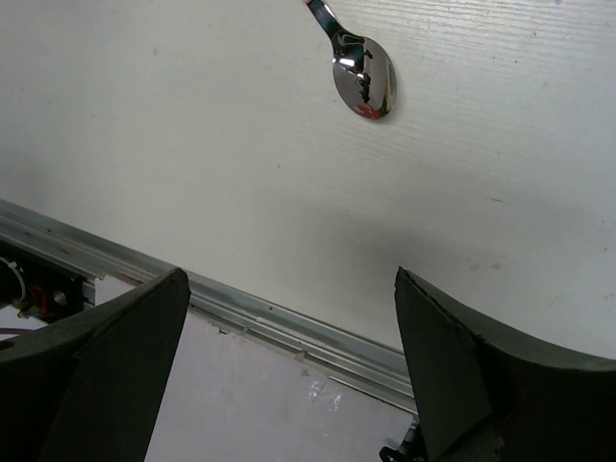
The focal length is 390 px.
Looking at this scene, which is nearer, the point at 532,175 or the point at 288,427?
the point at 532,175

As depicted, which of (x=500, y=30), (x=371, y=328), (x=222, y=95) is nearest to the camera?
(x=500, y=30)

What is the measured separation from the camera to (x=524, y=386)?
0.062 meters

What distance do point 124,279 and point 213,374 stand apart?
0.147m

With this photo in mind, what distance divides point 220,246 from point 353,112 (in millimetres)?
178

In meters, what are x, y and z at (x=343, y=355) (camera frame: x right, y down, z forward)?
(0.034, 0.121, 0.380)

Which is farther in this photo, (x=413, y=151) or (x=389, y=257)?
(x=389, y=257)

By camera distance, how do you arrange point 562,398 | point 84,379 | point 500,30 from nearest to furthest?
point 562,398 < point 84,379 < point 500,30

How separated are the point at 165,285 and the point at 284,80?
0.731ft

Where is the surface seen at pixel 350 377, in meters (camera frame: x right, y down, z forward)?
(0.041, 0.144, 0.383)

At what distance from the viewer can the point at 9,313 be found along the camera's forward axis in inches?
20.98

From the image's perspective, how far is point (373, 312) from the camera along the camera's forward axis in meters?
0.348

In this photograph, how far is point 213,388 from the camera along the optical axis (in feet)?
1.465

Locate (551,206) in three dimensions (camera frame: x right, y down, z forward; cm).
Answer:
(17.0, -1.7, 27.2)

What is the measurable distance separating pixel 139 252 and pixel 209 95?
0.190 m

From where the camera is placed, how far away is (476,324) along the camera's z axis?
3.64 inches

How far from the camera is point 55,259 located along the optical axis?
47.0cm

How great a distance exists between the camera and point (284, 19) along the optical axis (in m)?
0.287

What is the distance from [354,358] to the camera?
37.6cm

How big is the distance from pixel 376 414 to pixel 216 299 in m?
0.198

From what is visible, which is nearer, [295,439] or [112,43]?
[112,43]

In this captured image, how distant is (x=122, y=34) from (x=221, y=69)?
0.326 ft

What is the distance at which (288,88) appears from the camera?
0.304m
